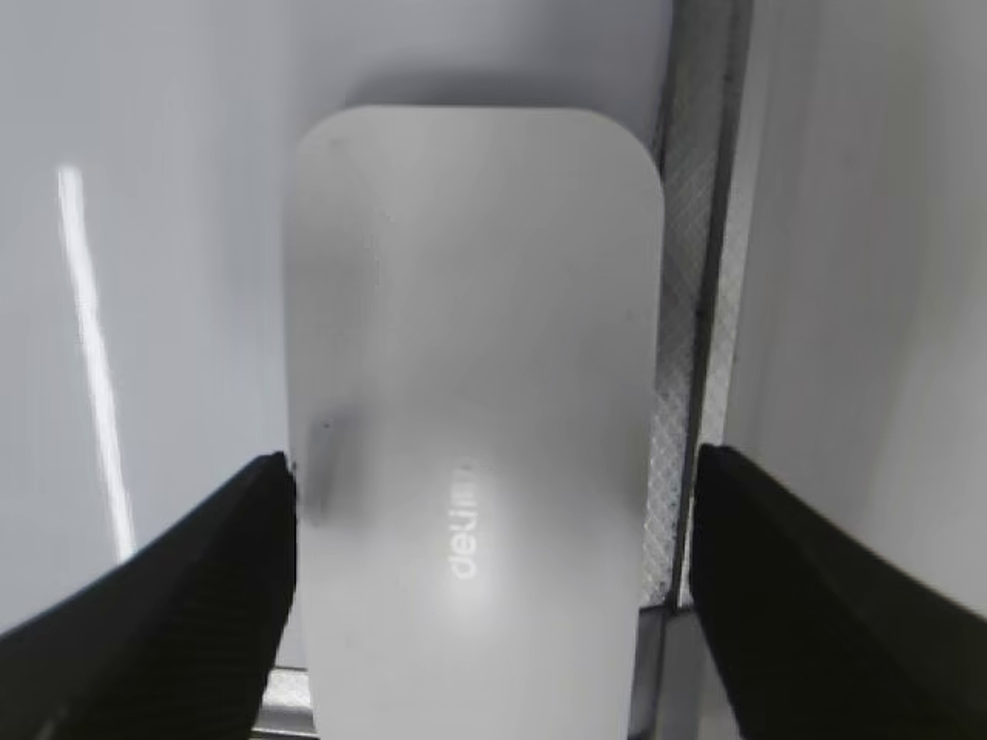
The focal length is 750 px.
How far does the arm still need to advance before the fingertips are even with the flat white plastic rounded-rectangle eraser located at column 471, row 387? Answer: 0.4 in
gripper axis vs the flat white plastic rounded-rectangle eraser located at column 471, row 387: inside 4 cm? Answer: yep
